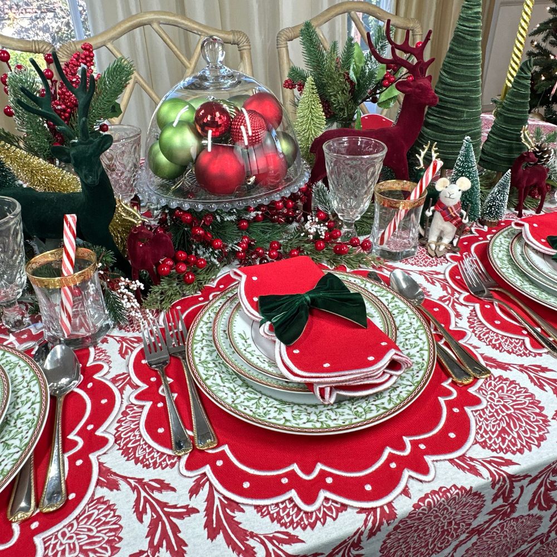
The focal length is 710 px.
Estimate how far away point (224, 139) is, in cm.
108.9
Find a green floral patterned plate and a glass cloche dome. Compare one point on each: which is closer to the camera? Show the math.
Green floral patterned plate: at (311, 413), depth: about 77.4 cm
Glass cloche dome: at (220, 142), depth: about 108.6 cm
Depths: 77.4 < 108.6
Closer: green floral patterned plate
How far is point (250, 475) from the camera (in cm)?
74.5
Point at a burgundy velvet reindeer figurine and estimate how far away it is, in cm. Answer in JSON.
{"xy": [408, 110], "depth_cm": 121.8}
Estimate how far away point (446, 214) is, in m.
1.109
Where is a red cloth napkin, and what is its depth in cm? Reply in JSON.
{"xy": [322, 337], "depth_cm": 81.0}
